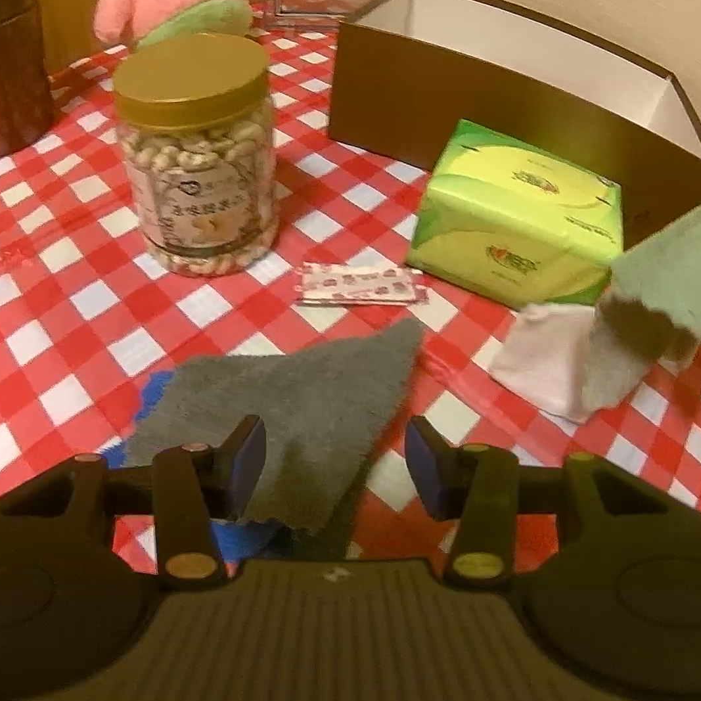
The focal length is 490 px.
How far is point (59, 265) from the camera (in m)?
0.32
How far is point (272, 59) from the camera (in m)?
0.54
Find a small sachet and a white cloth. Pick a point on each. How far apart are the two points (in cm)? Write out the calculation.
Small sachet: pixel (359, 284), depth ≈ 32.6 cm
White cloth: pixel (538, 351), depth ≈ 27.3 cm
Gap in the image plane ≈ 11.3 cm
Depth gap = 32.6 - 27.3 = 5.3 cm
Straight-line distance = √(gap in the image plane² + depth gap²) = √(11.3² + 5.3²) = 12.5 cm
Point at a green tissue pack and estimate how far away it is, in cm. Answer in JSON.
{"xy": [518, 219], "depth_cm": 27.7}
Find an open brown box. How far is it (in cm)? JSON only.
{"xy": [513, 87], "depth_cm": 33.1}
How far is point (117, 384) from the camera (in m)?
0.27
